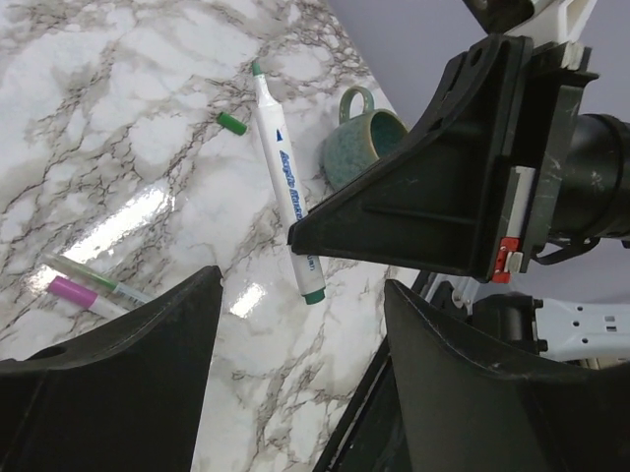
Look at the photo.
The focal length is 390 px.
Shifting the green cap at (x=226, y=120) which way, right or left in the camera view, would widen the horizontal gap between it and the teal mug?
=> Left.
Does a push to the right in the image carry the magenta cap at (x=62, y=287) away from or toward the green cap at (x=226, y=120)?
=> Toward.
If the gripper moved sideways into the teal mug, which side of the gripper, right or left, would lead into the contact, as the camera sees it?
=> Right.
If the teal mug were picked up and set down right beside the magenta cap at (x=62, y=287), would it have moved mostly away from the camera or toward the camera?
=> Toward the camera.
